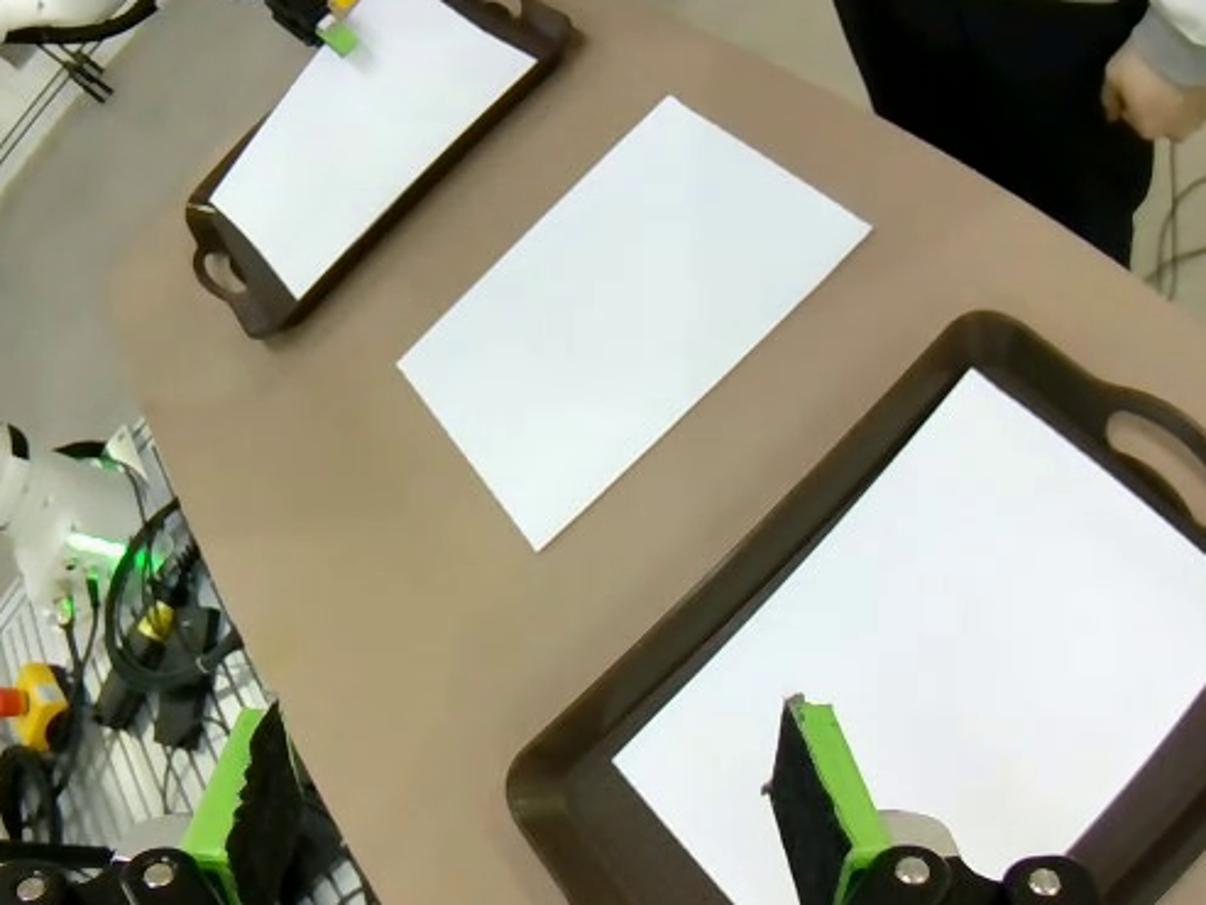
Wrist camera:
Tell me which of the paper @ 686,243 and the tray @ 605,847 sits nearer to the lens.
The tray
How long would a straight line from the paper @ 686,243 to the tray @ 605,847 be in centimeters? Round it.
~39 centimeters
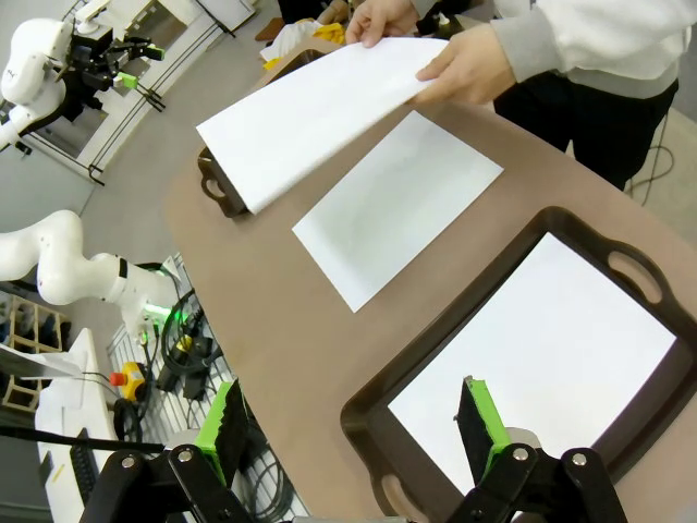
Tell me which of the sheet @ 562,348 and the paper @ 422,174 sits nearer to the lens.
The sheet
How long would a straight line from the sheet @ 562,348 to the tray @ 390,454 be in centimeters? Round it.
~24 centimeters
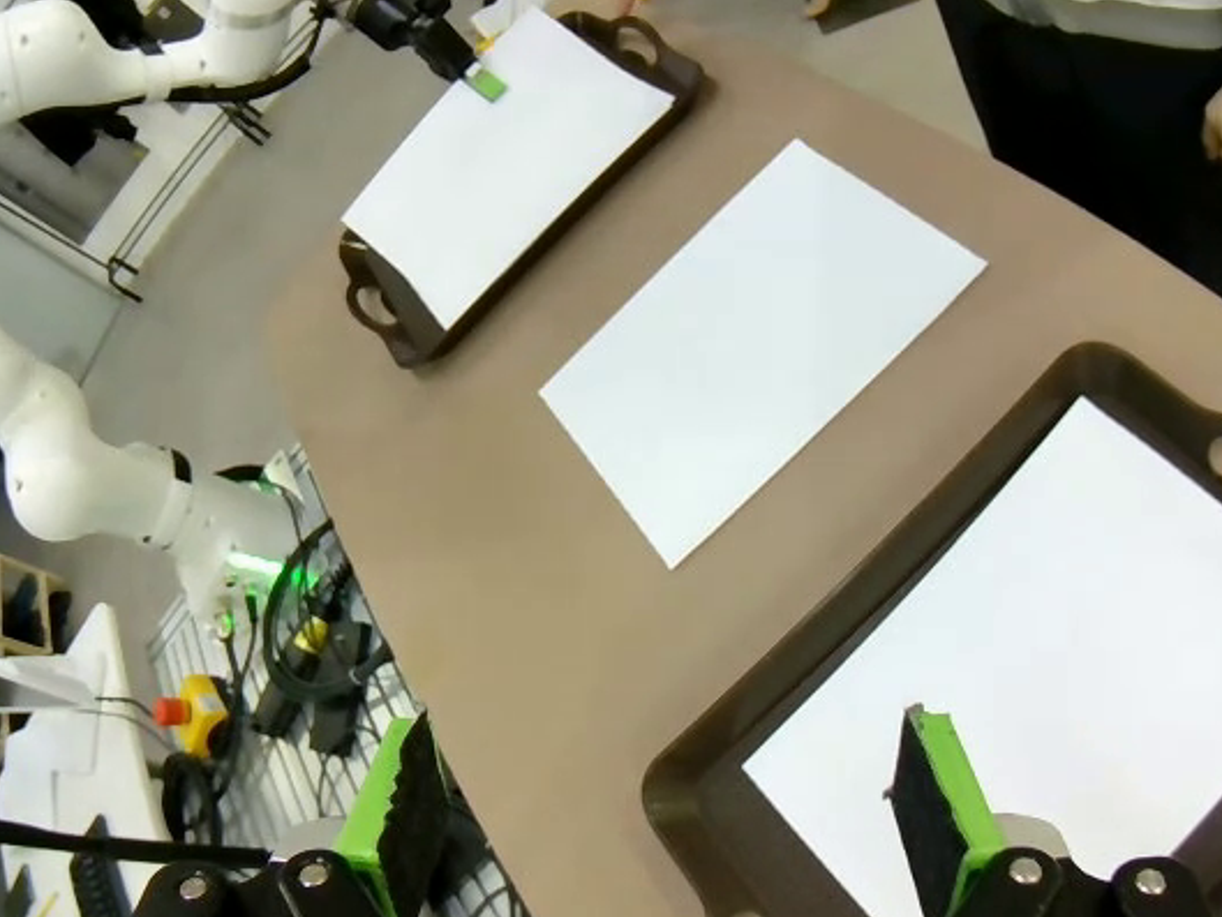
Tell me which of the paper @ 811,278 and the tray @ 744,865 sits nearer to the lens.
The tray
How long would a straight line from the tray @ 744,865 to the paper @ 811,278 be in centimeters? Round it.
~40 centimeters
